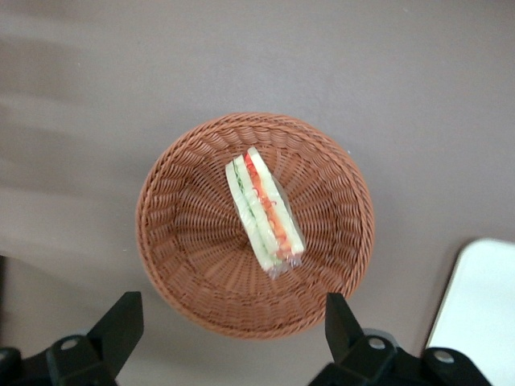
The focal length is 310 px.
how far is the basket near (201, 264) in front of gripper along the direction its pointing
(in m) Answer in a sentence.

The basket near (201, 264) lies ahead of the gripper tips, along the gripper axis, by 0.26 meters.

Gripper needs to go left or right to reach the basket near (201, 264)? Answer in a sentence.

Compared with the jaws, the basket near (201, 264) is off to the left.

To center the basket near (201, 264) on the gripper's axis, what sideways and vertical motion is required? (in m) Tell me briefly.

Move 0.07 meters to the left and 0.09 meters down.

